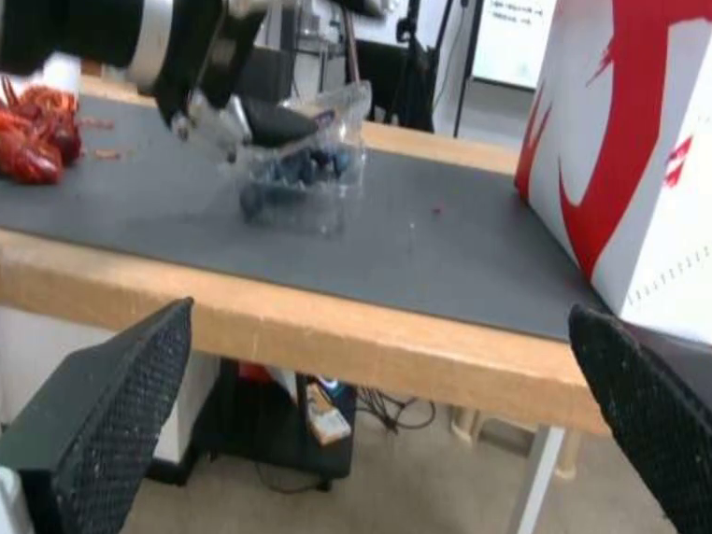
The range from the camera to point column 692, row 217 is 10.2 in.
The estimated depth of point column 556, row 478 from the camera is 54.2 in.
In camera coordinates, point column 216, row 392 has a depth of 52.1 in.
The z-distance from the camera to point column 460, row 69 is 101.0 in.
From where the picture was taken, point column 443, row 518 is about 47.1 in away.
